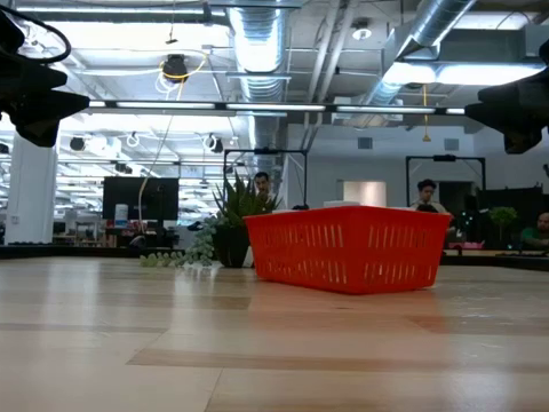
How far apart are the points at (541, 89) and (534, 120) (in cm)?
6.7
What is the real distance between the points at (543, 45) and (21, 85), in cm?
54.3
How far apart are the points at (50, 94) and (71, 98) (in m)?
0.03
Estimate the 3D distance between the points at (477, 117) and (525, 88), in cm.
5.6
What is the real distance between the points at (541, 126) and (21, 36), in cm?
58.6
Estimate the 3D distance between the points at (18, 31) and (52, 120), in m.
0.10
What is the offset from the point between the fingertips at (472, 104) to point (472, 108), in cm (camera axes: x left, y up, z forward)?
-0.9, 0.1, 1.6
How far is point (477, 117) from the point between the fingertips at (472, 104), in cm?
2.2
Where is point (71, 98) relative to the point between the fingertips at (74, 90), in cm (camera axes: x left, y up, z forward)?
1.4, -0.2, 2.0
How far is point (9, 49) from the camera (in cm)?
40.1
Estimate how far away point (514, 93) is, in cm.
37.3
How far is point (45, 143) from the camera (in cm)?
43.9
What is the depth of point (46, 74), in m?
0.34
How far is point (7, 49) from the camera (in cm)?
39.8
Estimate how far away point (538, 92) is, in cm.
36.9
